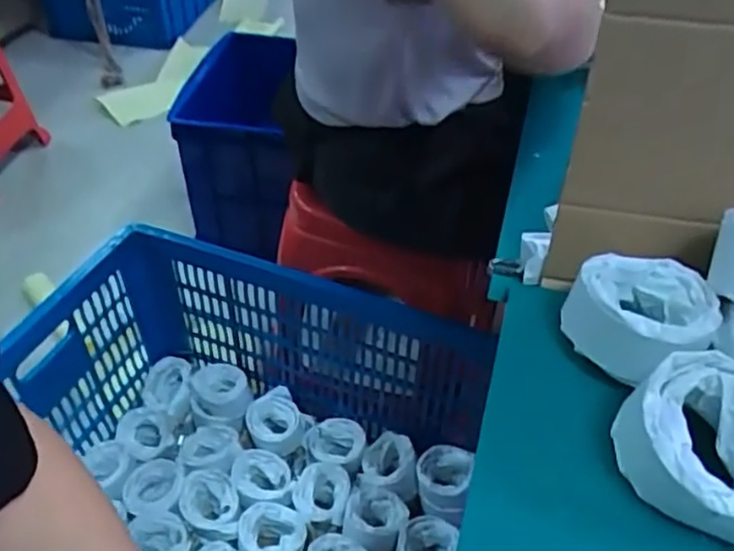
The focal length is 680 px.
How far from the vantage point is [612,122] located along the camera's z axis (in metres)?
0.452

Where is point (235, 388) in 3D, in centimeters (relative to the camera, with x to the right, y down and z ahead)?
(-23.2, 19.9, 118.0)

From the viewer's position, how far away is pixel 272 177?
4.831ft

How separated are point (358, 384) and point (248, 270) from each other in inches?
11.27

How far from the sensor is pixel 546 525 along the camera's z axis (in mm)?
398

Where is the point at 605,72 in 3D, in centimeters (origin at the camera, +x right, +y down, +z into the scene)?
(14.5, -12.3, 42.0)

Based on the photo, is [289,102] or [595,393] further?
[289,102]

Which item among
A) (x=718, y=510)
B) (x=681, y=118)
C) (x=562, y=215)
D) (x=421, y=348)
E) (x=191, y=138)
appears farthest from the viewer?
(x=191, y=138)

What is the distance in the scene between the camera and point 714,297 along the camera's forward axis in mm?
449

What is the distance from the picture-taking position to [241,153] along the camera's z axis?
58.09 inches

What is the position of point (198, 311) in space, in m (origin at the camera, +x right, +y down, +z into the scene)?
(-0.295, 0.063, 1.178)

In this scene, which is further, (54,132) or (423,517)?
(54,132)

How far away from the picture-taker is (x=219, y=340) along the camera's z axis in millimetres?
1203

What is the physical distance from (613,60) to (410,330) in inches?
23.47

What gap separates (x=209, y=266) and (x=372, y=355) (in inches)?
11.38

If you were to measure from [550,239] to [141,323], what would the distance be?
898 mm

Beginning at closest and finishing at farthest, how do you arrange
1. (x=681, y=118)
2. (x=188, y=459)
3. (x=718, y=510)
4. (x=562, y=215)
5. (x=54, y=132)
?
(x=718, y=510) < (x=681, y=118) < (x=562, y=215) < (x=188, y=459) < (x=54, y=132)

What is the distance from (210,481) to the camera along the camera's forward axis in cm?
108.4

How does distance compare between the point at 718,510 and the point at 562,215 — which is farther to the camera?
the point at 562,215

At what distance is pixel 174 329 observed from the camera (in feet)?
4.022

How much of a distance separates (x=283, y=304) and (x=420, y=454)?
340mm

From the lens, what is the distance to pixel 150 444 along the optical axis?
1172 mm

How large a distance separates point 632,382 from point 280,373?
2.722 ft
